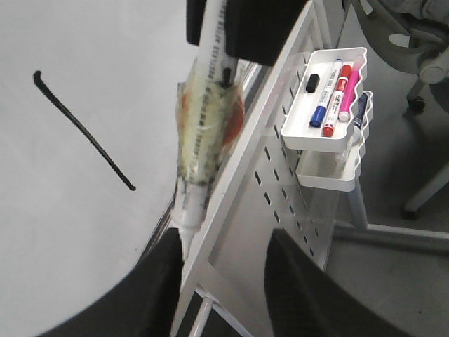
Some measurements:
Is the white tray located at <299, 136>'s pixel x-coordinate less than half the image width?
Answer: no
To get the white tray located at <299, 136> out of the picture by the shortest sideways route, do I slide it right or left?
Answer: right
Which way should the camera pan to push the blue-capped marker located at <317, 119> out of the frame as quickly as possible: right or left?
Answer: left
